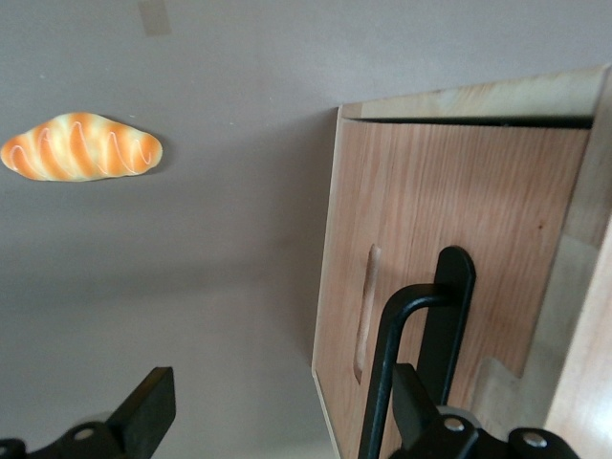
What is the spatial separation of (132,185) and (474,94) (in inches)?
13.30

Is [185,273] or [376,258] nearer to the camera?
[376,258]

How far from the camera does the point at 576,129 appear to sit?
11.7 centimetres

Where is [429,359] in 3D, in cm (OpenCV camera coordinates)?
(6.5, 6.7, 19.8)

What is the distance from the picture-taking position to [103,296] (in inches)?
16.22

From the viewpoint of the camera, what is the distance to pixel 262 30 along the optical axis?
1.190 feet

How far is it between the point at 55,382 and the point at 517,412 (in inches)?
19.21

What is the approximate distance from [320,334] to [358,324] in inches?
5.68

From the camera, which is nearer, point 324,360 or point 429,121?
point 429,121

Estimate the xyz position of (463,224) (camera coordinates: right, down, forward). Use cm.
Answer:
(7.4, -0.5, 17.7)

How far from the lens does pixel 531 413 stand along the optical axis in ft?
0.429

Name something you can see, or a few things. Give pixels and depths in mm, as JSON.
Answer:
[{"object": "black bar handle", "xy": [425, 355], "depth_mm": 203}]

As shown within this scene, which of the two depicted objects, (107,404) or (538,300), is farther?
(107,404)

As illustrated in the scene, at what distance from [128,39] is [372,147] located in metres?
0.251

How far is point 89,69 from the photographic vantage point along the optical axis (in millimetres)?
346

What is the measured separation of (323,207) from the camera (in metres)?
0.429

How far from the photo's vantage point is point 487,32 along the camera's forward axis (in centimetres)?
40.3

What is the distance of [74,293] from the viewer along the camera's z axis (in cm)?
40.4
